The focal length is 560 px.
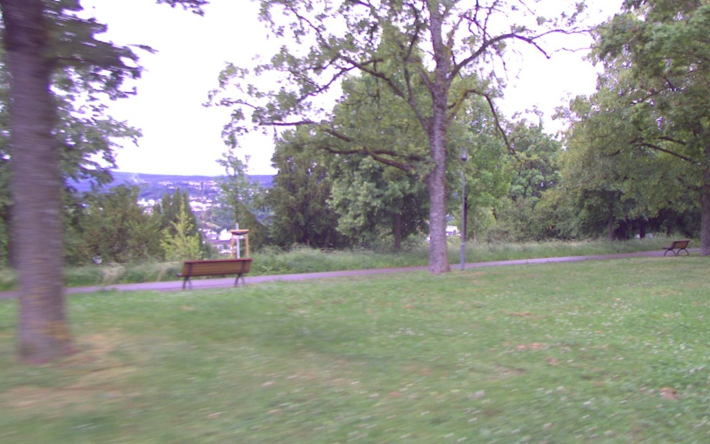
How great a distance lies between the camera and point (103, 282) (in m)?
16.6

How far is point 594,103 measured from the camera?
25878mm

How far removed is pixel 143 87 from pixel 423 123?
9787mm

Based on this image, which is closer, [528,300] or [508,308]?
[508,308]

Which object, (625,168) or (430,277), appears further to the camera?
(625,168)

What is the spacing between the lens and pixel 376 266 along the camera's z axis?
858 inches

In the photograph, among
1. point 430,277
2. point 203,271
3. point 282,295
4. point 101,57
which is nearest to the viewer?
point 101,57

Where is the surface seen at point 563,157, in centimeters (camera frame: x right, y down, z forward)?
(1031, -307, 2695)

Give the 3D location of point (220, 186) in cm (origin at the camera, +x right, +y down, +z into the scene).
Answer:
(-496, -128, 2126)

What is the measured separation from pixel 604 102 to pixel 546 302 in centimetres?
1614

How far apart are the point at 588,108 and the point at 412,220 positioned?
9497 mm

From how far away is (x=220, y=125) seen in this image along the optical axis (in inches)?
571

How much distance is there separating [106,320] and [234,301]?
197cm

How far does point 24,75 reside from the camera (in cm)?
443

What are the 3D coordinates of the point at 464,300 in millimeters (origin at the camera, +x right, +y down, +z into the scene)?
(1773, 1229, 9005)

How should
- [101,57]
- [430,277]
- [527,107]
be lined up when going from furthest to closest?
[527,107] → [430,277] → [101,57]

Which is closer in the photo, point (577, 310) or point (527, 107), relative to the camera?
point (577, 310)

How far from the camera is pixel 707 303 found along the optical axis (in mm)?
8595

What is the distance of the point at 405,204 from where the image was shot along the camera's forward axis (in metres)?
27.4

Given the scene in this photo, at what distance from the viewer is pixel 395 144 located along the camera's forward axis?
13730mm

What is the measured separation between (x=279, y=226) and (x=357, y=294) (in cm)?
2184

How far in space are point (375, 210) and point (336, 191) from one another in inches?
115

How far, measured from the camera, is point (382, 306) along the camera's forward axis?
332 inches
